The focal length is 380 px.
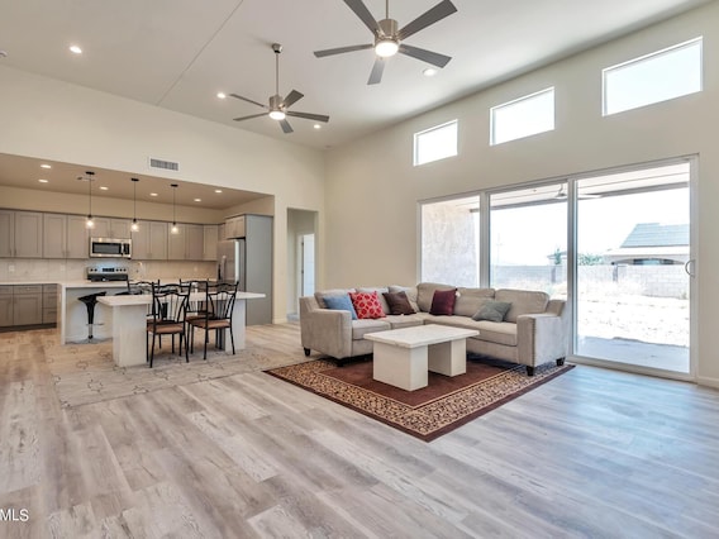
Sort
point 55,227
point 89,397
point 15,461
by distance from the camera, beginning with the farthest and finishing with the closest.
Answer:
point 55,227
point 89,397
point 15,461

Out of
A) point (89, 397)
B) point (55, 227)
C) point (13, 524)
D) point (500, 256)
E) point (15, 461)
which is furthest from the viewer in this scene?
point (55, 227)

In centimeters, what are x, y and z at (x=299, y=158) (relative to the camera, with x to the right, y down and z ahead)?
(-133, -244, 822)

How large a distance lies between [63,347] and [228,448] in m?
4.56

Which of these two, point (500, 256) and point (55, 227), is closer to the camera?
point (500, 256)

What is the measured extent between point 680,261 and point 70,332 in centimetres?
830

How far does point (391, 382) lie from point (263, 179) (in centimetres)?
532

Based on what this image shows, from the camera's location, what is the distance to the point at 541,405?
3.39 meters

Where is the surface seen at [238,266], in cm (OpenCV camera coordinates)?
(-246, -6, 753)

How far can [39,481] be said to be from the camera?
80.3 inches

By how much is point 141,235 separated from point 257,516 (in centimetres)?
797

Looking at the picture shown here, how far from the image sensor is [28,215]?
6928 millimetres

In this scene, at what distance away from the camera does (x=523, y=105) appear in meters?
5.51

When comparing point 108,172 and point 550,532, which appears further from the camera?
point 108,172

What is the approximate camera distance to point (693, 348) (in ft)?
13.6

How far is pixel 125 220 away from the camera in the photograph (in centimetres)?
803

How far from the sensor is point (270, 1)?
3762 millimetres

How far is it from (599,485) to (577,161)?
4031mm

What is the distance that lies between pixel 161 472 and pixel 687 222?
17.7 feet

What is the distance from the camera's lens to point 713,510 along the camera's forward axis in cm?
196

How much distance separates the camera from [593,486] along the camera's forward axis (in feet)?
7.03

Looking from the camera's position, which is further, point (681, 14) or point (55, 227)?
point (55, 227)

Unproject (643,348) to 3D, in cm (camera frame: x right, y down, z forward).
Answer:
(330, 92, 453)
